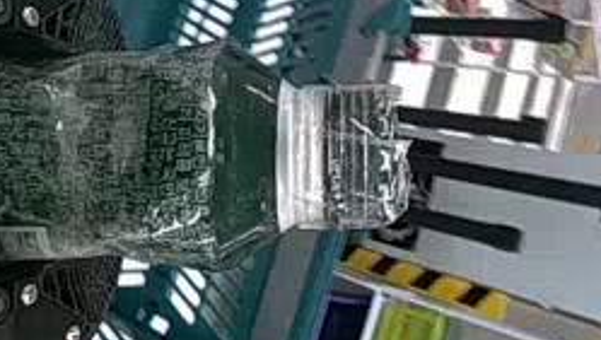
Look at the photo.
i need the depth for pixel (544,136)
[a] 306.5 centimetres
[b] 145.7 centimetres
b
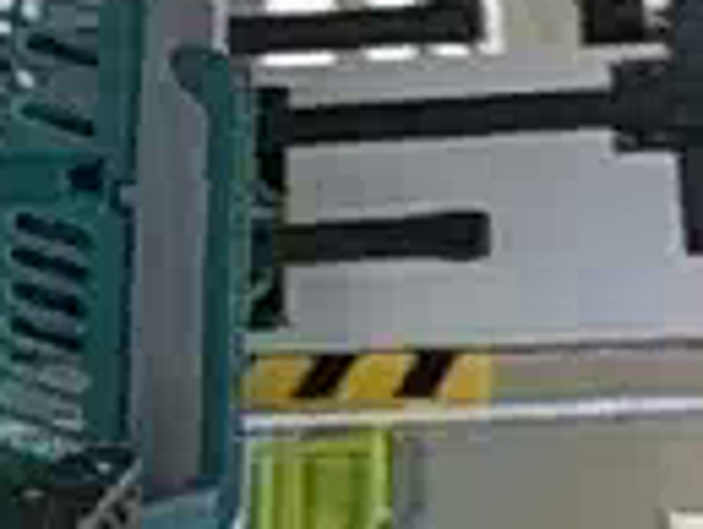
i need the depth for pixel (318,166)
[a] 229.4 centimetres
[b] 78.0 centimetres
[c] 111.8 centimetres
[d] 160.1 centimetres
a
